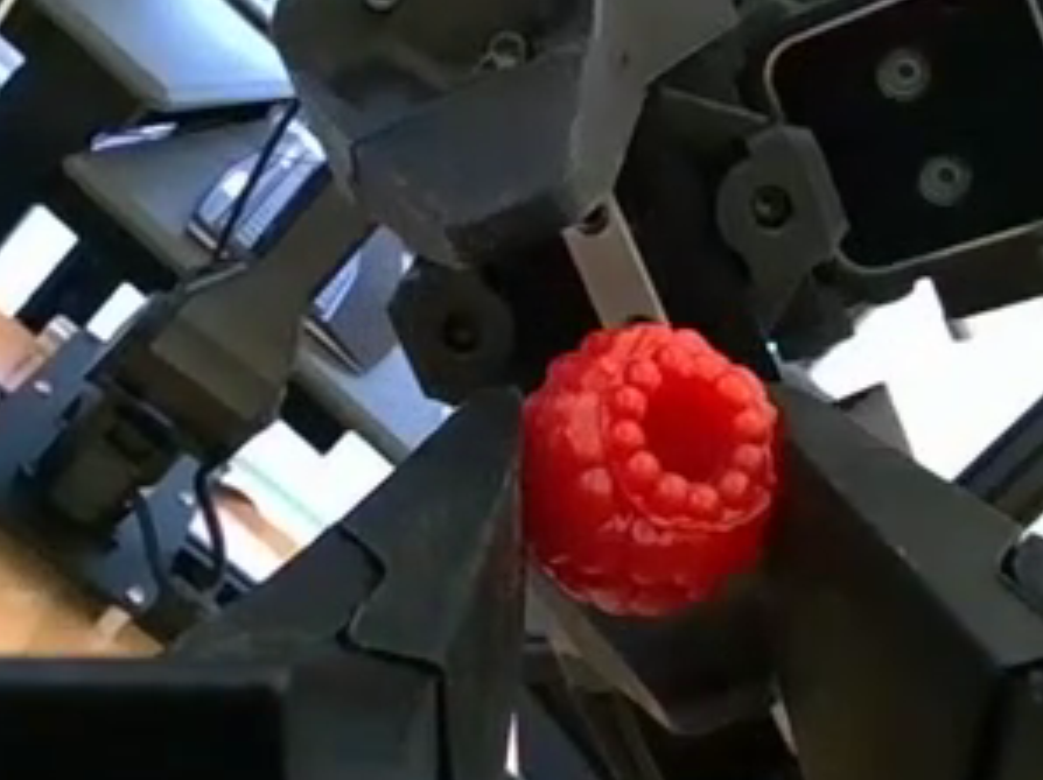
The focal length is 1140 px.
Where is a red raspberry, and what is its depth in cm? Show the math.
Location: (649, 466)
Edge pixels: (651, 323), (651, 617)
Span in pixels = 617 - 323 = 294 px
Physical span ≈ 2.5 cm
Distance = focal length * physical span / span in pixels = 1140 * 2.5 / 294 = 9.7 cm
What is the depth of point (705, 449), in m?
0.094
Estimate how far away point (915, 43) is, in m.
0.195
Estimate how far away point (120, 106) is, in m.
0.848
